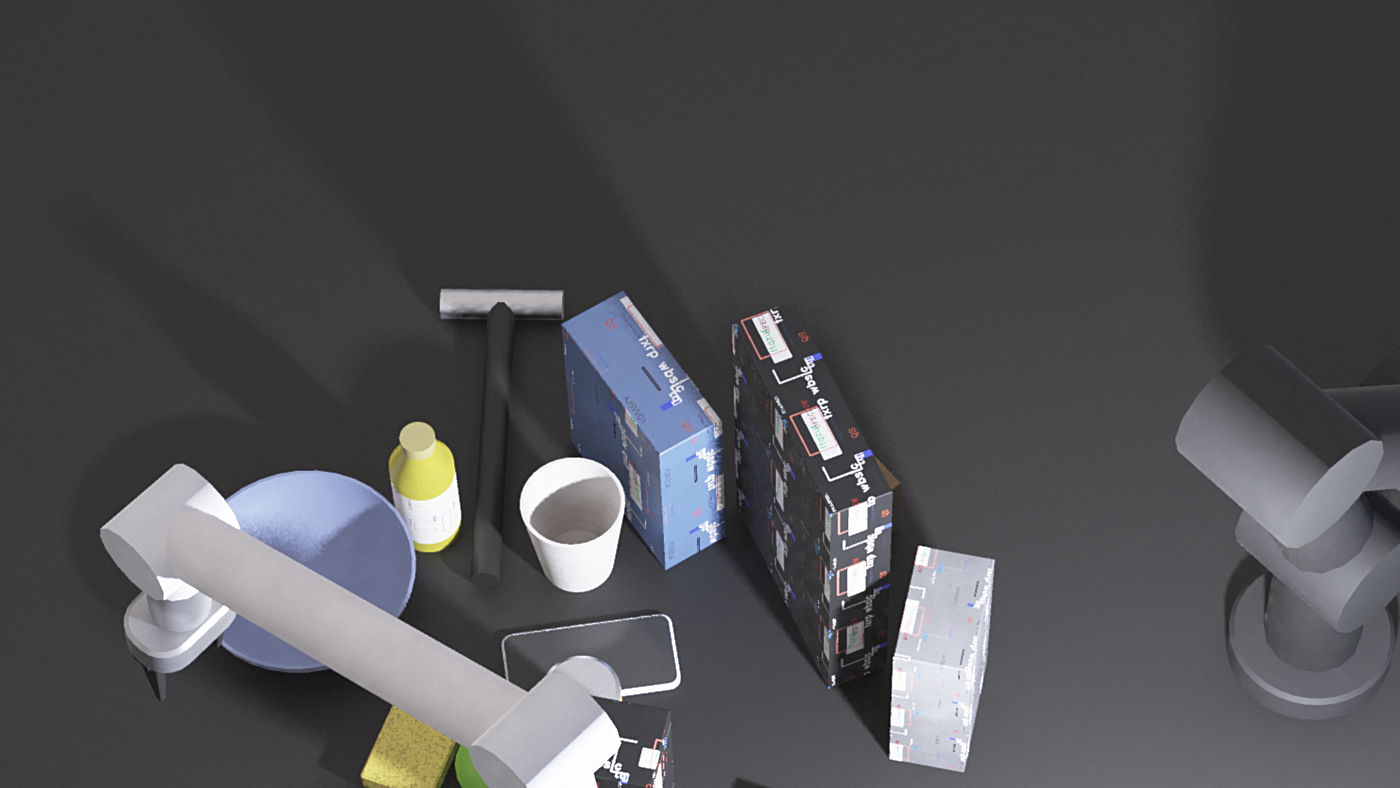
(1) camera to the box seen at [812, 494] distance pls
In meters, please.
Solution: 3.46 m
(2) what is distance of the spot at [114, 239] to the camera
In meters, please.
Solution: 3.94 m
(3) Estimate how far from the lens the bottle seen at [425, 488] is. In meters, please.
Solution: 3.67 m
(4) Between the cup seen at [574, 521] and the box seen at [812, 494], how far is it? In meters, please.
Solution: 0.35 m
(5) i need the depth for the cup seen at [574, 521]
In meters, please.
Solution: 3.75 m
